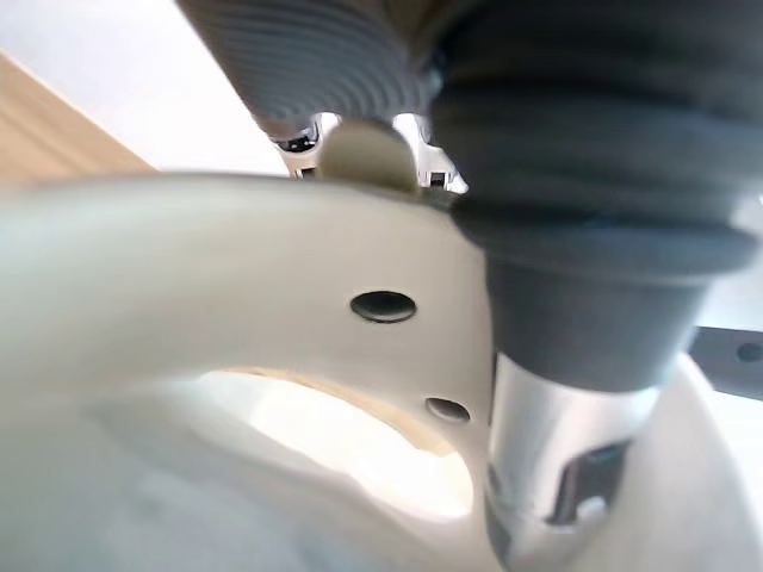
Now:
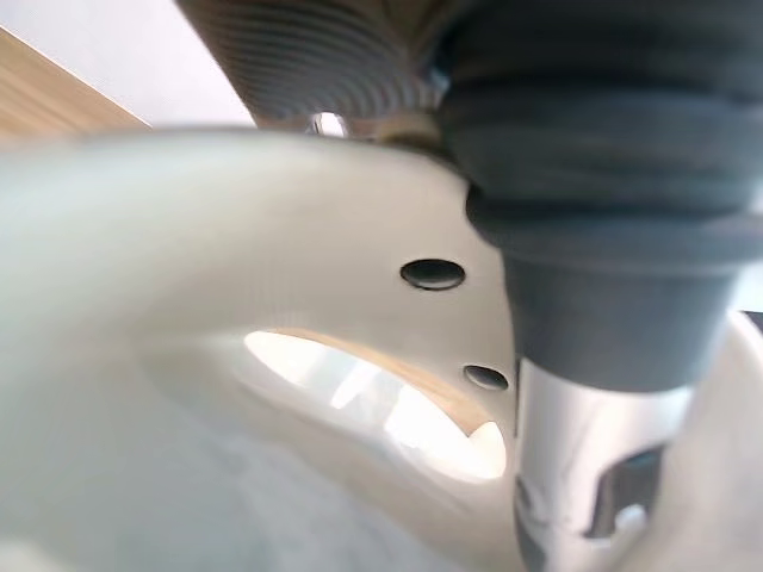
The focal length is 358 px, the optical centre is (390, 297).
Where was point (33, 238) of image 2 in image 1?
out of view
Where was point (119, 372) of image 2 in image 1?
out of view
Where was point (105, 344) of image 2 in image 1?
out of view
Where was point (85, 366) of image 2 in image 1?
out of view
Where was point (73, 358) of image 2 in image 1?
out of view
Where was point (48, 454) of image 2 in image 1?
out of view
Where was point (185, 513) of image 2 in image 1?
out of view
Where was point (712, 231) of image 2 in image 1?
moved
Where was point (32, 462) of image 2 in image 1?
out of view
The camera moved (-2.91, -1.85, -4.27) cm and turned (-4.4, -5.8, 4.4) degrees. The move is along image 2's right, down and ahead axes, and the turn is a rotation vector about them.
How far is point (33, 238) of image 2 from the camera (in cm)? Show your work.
Same point in image 1: out of view, so can't triangulate
Depth ≈ 8.0 cm
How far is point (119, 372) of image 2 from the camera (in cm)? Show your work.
Same point in image 1: out of view, so can't triangulate
Depth ≈ 13.0 cm
